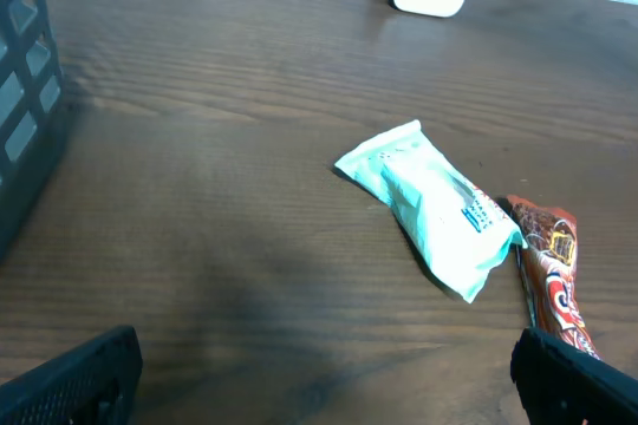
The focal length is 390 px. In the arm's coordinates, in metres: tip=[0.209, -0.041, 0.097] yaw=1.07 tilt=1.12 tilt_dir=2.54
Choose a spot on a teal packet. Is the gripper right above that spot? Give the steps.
Teal packet: at (456, 223)
Where the gripper would land: (274, 422)
Gap right in the image ≈ 0.099 m
Gap up in the image ≈ 0.105 m
Image right, in the arm's axes = (cos(yaw), sin(yaw)) = (cos(1.07), sin(1.07)) = (0.480, 0.877)
Image up, in the arm's axes = (-sin(yaw), cos(yaw)) = (-0.877, 0.480)
Move = gap right × image right + gap up × image up = 0.099 × (0.480, 0.877) + 0.105 × (-0.877, 0.480) = (-0.045, 0.137) m
Goal = tip + move = (0.209, -0.041) + (-0.045, 0.137) = (0.164, 0.096) m
Distance to move = √((-0.045)² + 0.137²) = 0.144 m
Lined up (within 0.02 m)? 0.144 ≥ 0.02, so no
